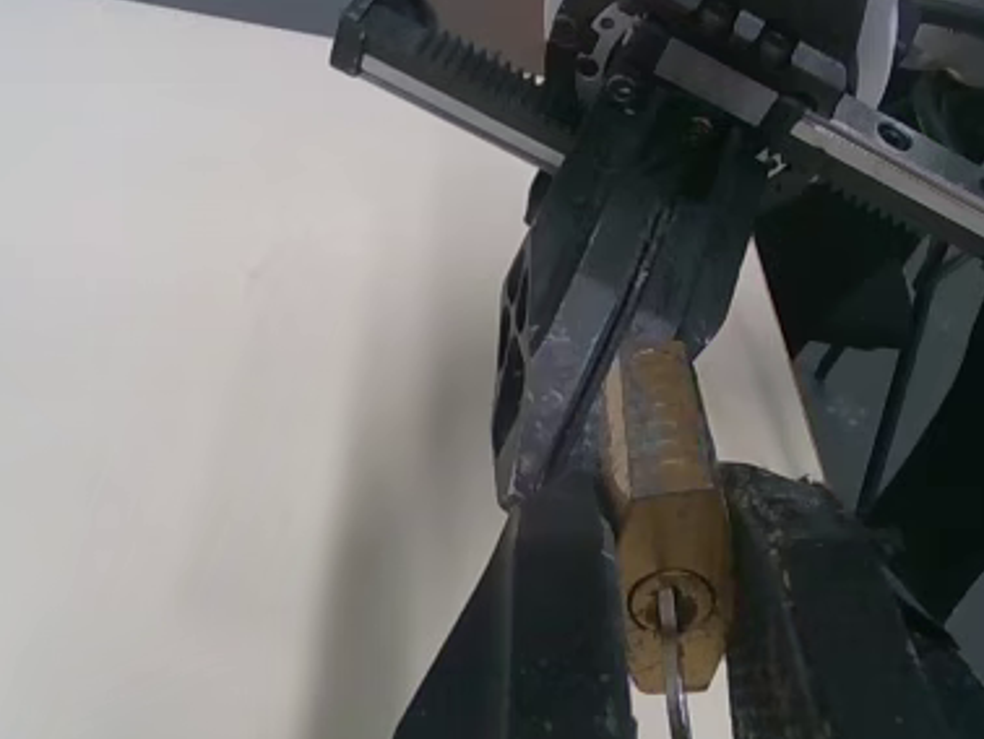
Q1. I'm curious how long the padlock is. Use inches.
A1. about 1.4 inches

